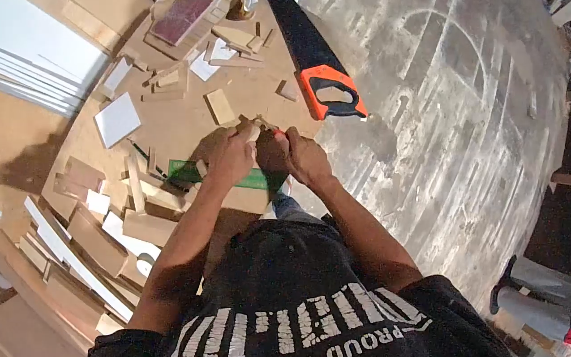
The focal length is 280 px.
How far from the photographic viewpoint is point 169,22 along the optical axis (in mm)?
543

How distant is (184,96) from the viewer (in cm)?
57.2

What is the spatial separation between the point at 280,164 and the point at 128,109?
1.162ft

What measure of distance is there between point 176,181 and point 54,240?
394mm

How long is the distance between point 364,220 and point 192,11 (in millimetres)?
595

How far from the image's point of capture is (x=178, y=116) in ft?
1.894

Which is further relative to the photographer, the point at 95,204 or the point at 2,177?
the point at 2,177

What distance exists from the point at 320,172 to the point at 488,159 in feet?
6.146

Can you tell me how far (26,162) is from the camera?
78.9 centimetres

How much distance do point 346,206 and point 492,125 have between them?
2.063 meters

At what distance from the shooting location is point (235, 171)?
499 millimetres

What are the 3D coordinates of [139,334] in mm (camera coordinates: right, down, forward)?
(-157, 172, 235)

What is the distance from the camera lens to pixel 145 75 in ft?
1.827

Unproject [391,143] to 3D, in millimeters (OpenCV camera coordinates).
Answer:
(627, -208, 1532)

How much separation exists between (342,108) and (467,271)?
6.217 ft

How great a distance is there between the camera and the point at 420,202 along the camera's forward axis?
5.210ft

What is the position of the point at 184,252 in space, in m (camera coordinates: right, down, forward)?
(-0.148, 0.110, 0.379)

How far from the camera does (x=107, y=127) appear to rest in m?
0.521

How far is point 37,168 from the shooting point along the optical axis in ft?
2.784
